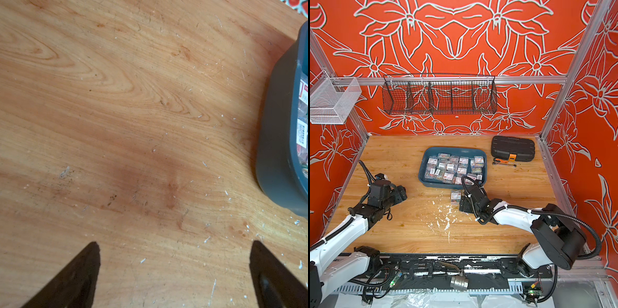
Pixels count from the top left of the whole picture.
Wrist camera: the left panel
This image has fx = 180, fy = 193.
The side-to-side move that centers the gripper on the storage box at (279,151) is ten centimetres right.
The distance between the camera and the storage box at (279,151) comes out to seventeen centimetres.
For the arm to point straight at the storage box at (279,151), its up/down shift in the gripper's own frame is one centimetre up.
